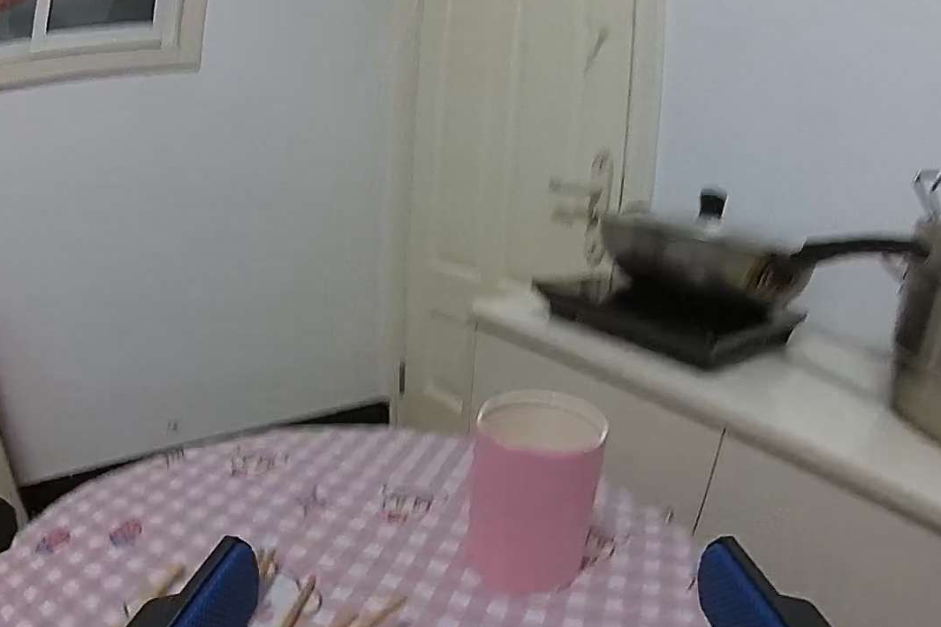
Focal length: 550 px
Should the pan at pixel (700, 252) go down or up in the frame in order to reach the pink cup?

Down.

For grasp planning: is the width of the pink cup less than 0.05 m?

Nope.

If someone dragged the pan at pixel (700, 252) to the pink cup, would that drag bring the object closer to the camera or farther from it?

Closer.

